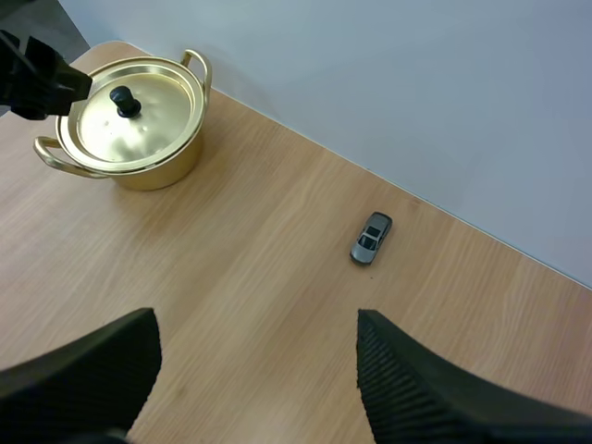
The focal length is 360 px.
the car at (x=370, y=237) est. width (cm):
2.5
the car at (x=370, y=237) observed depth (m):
0.398
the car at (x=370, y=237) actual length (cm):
6.4
